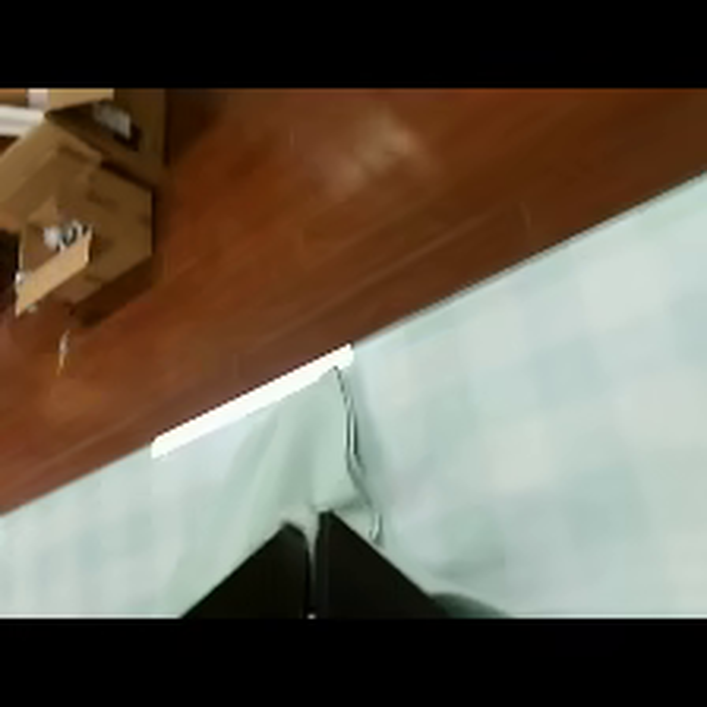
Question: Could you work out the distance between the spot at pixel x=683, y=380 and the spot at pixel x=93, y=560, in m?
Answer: Roughly 0.499 meters

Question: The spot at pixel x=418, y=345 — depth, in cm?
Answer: Roughly 47.4 centimeters

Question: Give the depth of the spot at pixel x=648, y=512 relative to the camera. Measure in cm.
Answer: Roughly 35.2 centimeters

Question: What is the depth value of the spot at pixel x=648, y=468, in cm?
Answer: Roughly 35.8 centimeters

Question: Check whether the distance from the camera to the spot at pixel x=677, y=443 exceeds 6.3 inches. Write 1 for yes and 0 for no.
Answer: 1

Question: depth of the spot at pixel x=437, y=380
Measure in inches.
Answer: Roughly 18.0 inches

